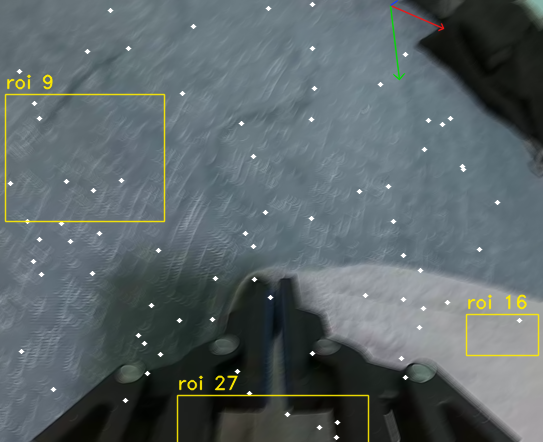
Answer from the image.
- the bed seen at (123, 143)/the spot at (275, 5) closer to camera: the bed seen at (123, 143)
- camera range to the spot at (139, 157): 0.159 m
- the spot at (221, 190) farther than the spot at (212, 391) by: 0.103 m
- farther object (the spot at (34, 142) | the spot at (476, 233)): the spot at (476, 233)
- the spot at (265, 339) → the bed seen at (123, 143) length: 0.136 m
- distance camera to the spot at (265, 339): 0.087 m
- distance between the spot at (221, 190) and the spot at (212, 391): 0.119 m
